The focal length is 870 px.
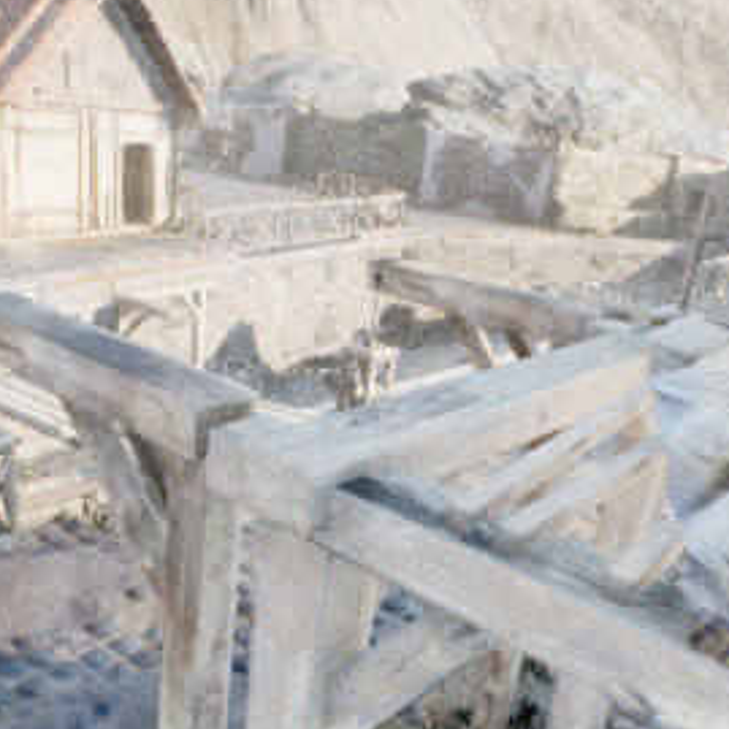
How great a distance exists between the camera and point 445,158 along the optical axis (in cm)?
3690

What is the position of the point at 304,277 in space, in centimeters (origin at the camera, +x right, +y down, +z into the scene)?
(-165, -226, 2416)

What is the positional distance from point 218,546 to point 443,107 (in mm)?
43360

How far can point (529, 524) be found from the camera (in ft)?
6.75

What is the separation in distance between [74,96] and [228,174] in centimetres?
2035

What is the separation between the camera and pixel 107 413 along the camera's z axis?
299cm

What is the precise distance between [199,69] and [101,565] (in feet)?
144

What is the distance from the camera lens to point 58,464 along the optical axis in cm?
1663

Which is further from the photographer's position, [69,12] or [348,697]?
[69,12]

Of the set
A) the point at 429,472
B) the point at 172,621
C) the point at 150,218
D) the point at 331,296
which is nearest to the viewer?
the point at 429,472

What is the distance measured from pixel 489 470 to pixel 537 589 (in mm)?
8528

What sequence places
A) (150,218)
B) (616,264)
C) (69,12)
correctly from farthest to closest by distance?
1. (616,264)
2. (150,218)
3. (69,12)

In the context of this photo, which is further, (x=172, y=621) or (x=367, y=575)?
(x=172, y=621)

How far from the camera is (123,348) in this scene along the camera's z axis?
315 centimetres

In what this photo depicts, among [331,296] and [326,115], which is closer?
[331,296]

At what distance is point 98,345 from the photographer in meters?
3.14

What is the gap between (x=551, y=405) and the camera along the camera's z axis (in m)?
3.25

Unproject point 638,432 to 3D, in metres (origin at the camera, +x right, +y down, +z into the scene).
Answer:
(1.39, 0.36, 4.42)

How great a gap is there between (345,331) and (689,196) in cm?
1937

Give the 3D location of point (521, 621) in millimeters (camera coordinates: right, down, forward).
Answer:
(366, 607, 1974)

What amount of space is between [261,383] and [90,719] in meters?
16.8

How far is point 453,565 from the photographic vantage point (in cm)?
207

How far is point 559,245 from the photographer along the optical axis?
31.8 meters
